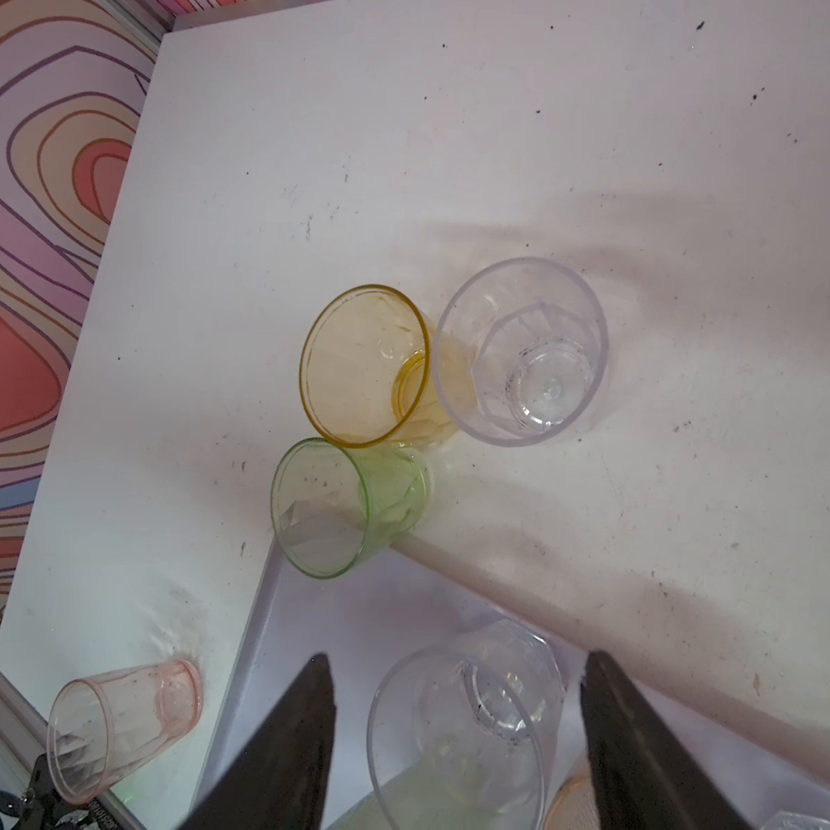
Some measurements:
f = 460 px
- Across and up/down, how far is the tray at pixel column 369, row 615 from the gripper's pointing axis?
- It's 0.063 m to the left and 0.176 m down in the gripper's frame.
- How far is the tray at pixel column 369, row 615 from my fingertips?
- That's about 0.253 m.
